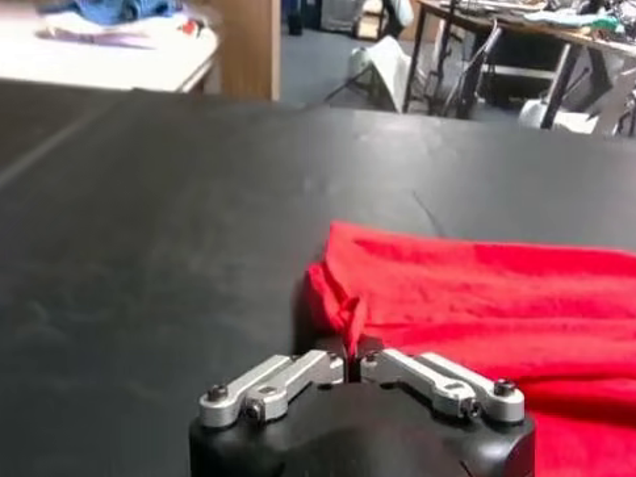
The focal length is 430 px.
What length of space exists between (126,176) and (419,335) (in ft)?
0.889

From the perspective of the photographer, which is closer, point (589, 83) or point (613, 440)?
point (613, 440)

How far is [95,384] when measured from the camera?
0.648 ft

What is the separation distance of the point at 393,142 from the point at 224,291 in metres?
0.301

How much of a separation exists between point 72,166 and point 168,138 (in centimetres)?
9.7

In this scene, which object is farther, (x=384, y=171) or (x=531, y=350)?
(x=384, y=171)

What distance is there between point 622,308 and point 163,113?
46.9cm

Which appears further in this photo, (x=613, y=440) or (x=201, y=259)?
(x=201, y=259)

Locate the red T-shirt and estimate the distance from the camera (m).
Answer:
(527, 326), 0.227 m

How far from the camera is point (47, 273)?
0.842 feet

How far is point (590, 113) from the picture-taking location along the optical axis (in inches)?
104.94

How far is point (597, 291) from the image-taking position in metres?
0.264

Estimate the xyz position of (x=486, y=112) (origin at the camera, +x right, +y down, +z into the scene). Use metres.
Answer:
(1.315, -0.980, 3.313)

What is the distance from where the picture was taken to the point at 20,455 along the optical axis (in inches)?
6.64

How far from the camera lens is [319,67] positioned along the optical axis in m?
3.975

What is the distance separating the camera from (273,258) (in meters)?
0.291

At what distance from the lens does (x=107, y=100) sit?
0.514 metres

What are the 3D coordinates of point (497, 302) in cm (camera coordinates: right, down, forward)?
(10.5, 3.8, 24.9)
